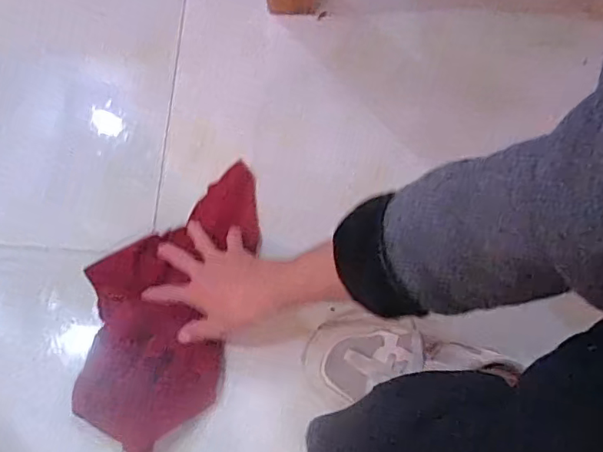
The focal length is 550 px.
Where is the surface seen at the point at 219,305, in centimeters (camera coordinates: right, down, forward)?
(-9.0, 8.7, 59.5)

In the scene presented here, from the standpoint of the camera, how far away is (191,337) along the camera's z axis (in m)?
0.587

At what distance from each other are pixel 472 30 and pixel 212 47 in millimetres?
330

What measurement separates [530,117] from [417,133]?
135 mm

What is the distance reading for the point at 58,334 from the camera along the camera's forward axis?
61.3cm

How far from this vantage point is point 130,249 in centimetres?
61.9

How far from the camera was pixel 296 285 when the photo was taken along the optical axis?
0.590m

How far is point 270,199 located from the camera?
2.196 ft

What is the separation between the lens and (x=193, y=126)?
2.242 ft

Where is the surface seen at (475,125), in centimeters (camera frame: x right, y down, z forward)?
(21.5, -12.4, 67.8)

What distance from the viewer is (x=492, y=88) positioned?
2.233 ft

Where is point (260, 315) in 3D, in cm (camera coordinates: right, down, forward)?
(-4.5, 9.7, 59.5)

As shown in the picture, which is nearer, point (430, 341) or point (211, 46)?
point (430, 341)

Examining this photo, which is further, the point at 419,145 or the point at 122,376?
the point at 419,145

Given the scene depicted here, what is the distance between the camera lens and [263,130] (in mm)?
694

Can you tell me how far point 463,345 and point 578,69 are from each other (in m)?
0.393

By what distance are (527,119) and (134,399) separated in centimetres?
55.5

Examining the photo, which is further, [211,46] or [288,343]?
[211,46]

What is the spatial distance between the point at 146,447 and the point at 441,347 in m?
0.318

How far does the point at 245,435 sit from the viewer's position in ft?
1.885

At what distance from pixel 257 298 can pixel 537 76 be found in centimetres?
43.6
